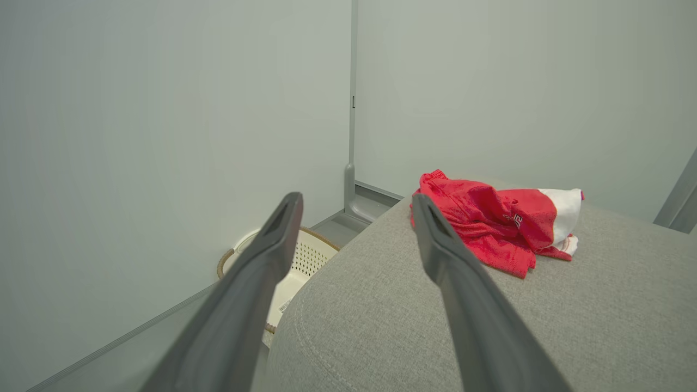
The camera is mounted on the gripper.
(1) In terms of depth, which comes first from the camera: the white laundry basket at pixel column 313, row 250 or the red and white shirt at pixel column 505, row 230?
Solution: The red and white shirt
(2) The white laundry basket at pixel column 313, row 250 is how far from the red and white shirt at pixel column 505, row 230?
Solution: 19.0 inches
